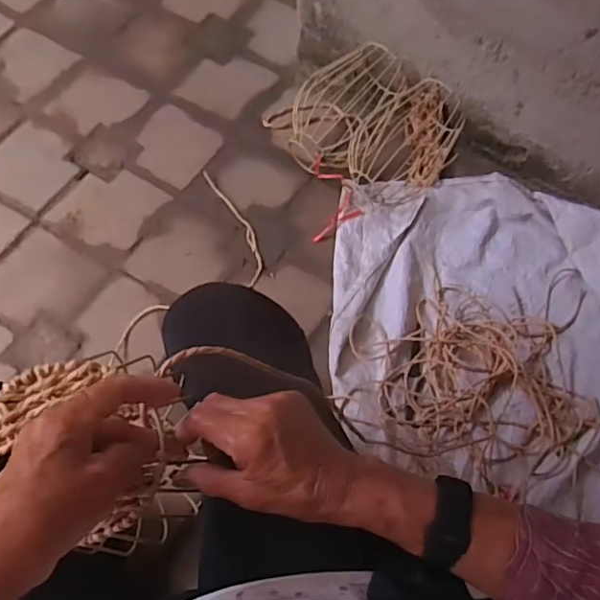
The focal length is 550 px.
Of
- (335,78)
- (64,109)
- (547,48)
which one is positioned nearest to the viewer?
(547,48)

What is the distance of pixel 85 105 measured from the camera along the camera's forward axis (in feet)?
4.487

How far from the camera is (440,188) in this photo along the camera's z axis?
1204mm

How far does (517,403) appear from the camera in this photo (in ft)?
3.161

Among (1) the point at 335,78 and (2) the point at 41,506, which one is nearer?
(2) the point at 41,506

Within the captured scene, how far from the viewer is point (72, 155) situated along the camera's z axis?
129.1cm

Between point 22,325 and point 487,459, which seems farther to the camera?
point 22,325

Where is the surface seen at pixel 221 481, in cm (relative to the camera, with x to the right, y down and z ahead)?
(-5.1, 12.4, 35.5)

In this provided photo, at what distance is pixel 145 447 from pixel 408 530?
181 mm

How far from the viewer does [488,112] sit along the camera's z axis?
118.0 cm

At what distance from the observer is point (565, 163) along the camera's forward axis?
1161 mm

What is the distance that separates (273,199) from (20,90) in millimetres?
657

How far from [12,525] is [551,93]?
3.685 feet

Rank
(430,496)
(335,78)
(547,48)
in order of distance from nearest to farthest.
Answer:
(430,496), (547,48), (335,78)

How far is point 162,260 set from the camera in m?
1.137

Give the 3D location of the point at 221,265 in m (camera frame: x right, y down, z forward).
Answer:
(-0.149, -0.055, 1.126)

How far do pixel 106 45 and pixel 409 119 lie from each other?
0.771 metres

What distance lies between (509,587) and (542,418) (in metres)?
0.682

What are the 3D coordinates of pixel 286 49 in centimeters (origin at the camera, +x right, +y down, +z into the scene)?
(-2.3, -58.5, 144.3)

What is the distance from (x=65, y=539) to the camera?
0.886ft

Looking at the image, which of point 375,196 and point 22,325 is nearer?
point 22,325

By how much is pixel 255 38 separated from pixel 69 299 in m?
0.809

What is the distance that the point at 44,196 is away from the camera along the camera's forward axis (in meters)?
1.233
